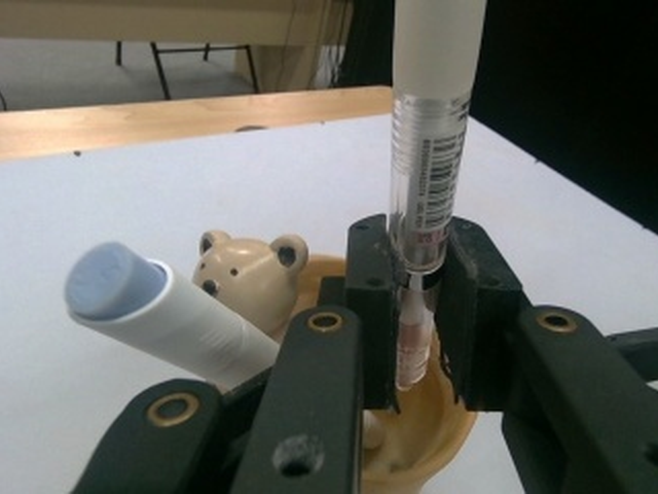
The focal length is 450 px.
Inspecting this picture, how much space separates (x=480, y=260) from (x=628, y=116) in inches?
37.08

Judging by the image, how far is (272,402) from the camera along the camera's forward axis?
0.183 ft

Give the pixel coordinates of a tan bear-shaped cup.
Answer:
(424, 433)

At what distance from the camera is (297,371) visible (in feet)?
0.20

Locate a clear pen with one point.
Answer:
[428,155]

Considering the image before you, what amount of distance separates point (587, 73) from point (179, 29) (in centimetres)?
121.5

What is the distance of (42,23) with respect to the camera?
126.2 centimetres

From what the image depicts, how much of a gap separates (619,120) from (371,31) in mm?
748

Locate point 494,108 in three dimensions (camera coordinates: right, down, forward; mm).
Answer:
(401, -336, 1048)

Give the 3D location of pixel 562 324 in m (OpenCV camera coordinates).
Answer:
(0.038, 0.013, 0.070)

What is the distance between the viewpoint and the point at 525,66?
0.96m

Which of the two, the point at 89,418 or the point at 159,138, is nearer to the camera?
the point at 89,418

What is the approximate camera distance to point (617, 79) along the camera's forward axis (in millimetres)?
810

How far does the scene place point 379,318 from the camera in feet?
0.26

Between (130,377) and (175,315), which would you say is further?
(130,377)

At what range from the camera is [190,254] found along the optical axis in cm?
25.4

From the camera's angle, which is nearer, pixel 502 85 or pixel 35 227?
pixel 35 227

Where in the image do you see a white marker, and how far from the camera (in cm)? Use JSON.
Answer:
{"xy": [171, 313], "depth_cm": 6.7}

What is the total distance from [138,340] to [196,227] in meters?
0.21

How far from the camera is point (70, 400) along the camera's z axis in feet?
0.60
